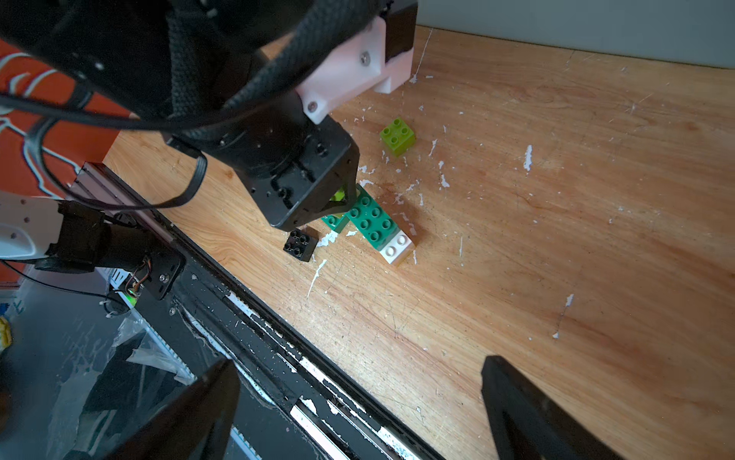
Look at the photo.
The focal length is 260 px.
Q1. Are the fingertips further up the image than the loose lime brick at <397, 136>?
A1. no

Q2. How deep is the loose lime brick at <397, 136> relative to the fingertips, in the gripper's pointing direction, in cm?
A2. 26.1

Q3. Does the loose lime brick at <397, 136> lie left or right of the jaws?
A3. right

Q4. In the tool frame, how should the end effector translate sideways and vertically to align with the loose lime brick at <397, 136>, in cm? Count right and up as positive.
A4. [4.3, 3.7]

